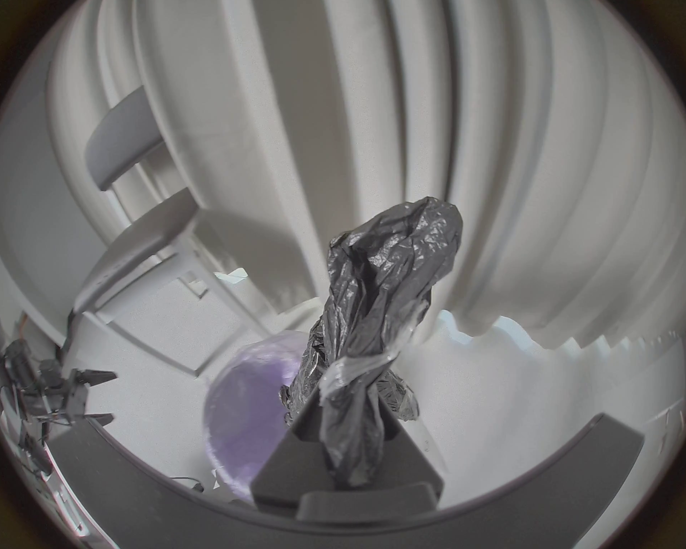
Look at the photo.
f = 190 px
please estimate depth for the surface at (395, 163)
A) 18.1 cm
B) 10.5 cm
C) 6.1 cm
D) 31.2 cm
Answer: A
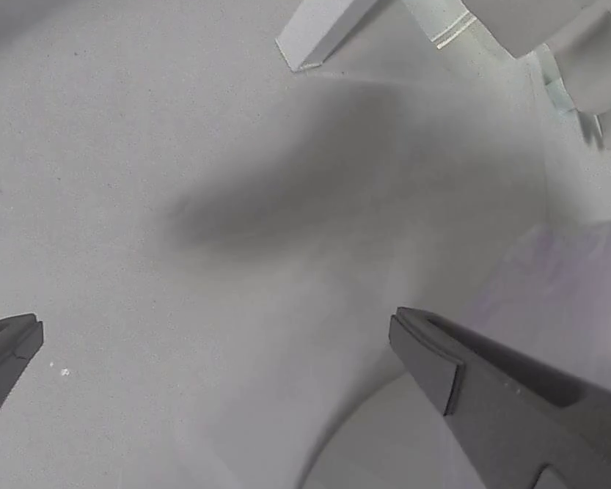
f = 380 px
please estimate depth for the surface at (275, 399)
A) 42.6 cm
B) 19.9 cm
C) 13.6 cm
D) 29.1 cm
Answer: B
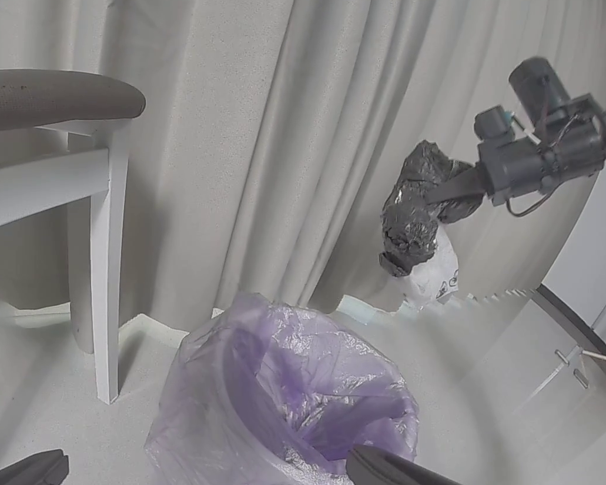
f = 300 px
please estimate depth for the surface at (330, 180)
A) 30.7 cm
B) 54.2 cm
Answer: B
